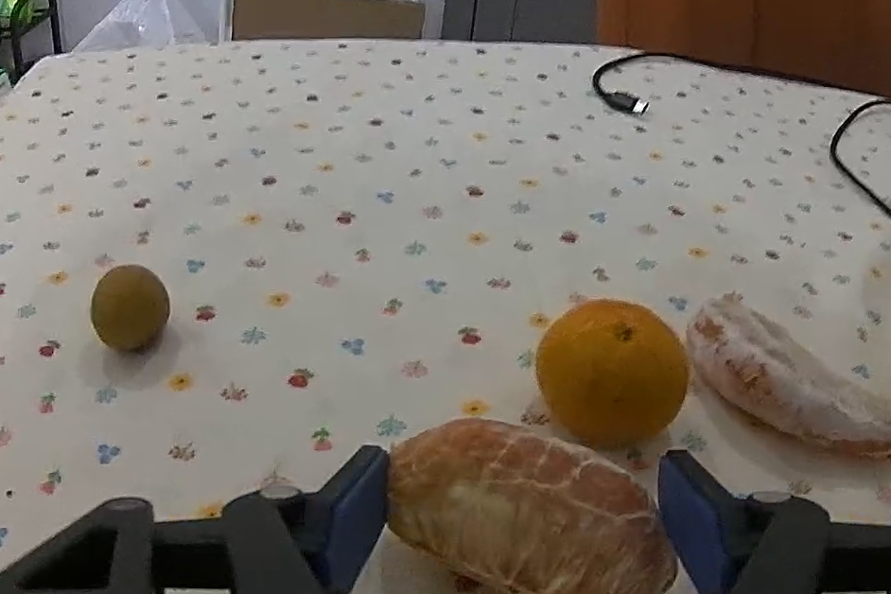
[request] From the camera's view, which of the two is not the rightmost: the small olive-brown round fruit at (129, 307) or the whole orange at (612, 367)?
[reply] the small olive-brown round fruit
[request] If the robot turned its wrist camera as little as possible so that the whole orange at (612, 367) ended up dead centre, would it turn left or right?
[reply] right
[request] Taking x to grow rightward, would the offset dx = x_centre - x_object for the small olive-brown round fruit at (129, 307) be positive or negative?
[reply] positive
